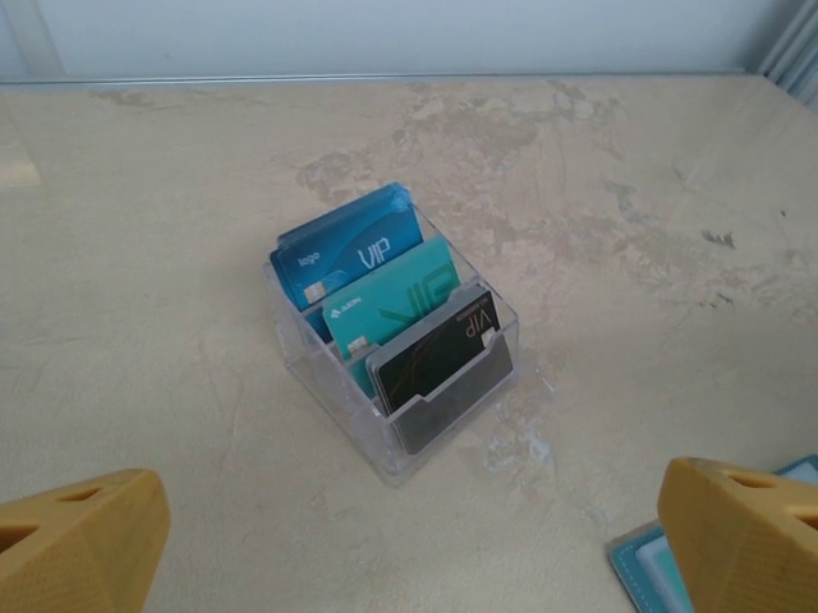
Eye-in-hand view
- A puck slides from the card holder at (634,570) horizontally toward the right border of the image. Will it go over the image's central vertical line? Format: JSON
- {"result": "no"}
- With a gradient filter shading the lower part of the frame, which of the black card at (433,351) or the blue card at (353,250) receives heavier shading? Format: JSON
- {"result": "the black card"}
